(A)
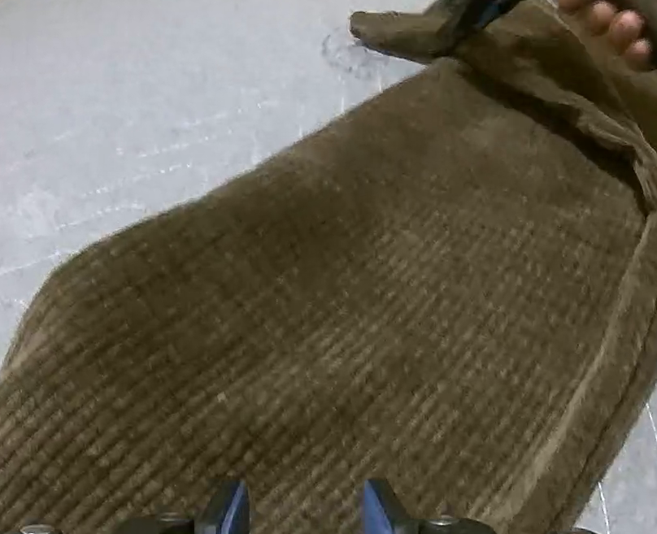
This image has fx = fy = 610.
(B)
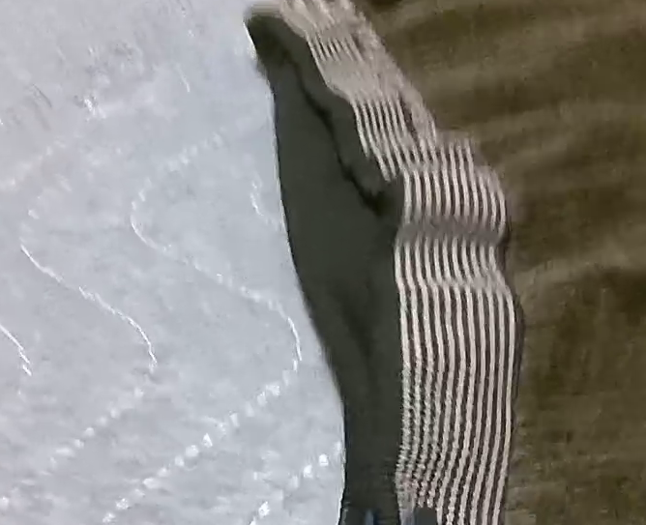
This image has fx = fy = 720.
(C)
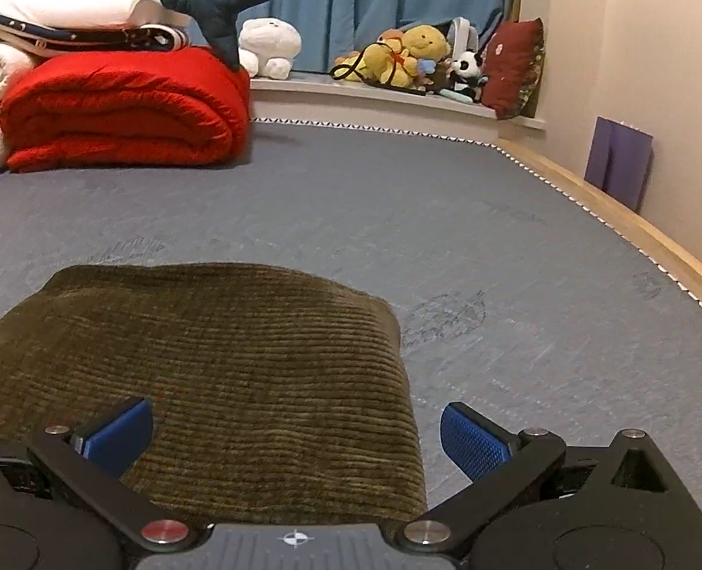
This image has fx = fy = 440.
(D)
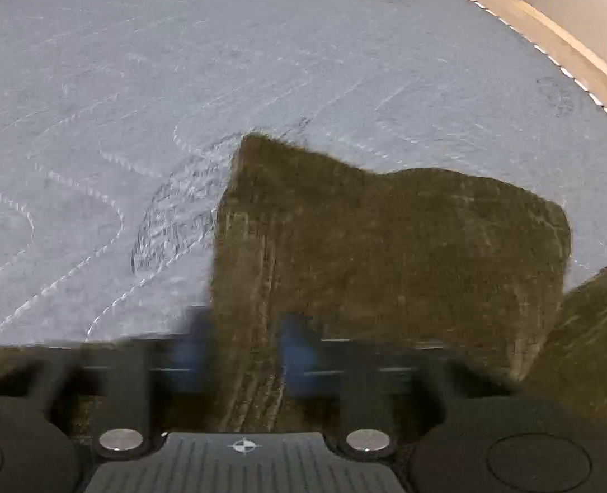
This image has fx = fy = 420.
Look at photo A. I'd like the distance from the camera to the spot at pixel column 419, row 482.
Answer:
226 mm.
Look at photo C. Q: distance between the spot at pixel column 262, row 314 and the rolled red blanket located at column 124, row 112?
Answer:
The distance is about 729 mm.
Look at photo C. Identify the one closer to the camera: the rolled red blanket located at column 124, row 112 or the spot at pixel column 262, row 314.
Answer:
The spot at pixel column 262, row 314 is closer.
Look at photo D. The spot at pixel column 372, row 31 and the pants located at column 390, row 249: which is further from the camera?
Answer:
My answer is the spot at pixel column 372, row 31.
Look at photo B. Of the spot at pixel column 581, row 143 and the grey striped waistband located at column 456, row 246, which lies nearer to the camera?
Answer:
The grey striped waistband located at column 456, row 246 is nearer the lens.
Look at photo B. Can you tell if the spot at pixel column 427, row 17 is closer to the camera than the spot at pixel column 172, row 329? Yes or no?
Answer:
No.
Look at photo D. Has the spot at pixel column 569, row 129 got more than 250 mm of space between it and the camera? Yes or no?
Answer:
Yes.
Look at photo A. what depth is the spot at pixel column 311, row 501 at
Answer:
Approximately 220 mm.
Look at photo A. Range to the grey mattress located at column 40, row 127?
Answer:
564 mm.
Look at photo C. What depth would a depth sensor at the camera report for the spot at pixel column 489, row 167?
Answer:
Somewhere near 1265 mm.
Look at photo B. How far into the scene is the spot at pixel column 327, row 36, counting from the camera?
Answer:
Maybe 322 mm.
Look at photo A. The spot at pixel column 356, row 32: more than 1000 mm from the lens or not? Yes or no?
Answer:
No.
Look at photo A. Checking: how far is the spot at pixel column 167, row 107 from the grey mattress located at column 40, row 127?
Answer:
It comes to 146 mm.
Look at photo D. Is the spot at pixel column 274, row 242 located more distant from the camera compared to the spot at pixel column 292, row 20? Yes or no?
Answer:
No.
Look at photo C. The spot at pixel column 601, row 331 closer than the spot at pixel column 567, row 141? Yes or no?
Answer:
Yes.
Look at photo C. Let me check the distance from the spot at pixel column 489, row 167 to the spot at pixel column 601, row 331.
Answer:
The distance is about 843 mm.
